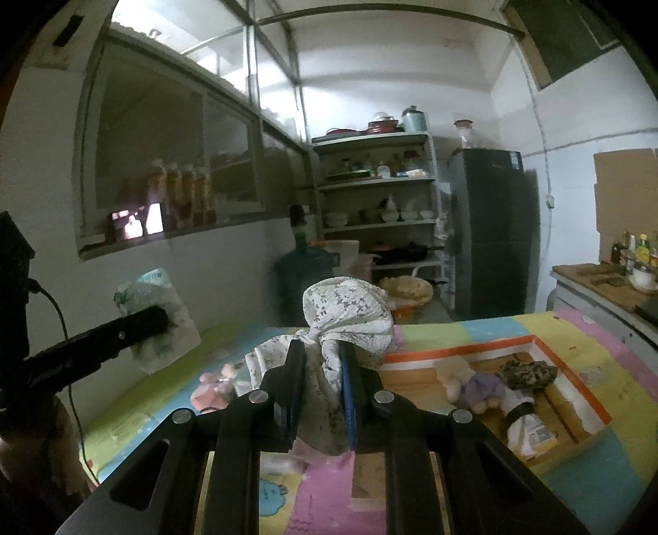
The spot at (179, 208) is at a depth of 0.6m.
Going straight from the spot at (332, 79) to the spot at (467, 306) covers 2.5m.
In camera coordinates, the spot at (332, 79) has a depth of 2.0m.
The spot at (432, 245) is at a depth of 2.1m.
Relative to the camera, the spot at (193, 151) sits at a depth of 0.7m.
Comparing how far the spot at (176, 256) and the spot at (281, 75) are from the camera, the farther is the spot at (281, 75).
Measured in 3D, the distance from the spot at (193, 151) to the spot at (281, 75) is 1.8m.
